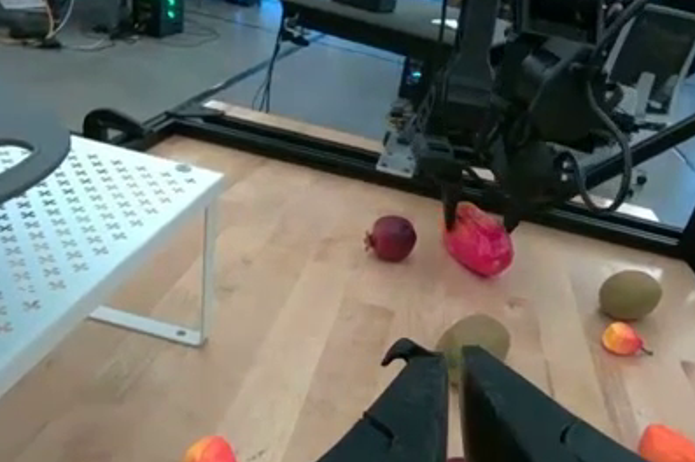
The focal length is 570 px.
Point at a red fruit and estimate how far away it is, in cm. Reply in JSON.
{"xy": [389, 240], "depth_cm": 58.2}
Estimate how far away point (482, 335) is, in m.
0.443
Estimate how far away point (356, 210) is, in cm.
68.5
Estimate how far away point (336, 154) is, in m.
0.785
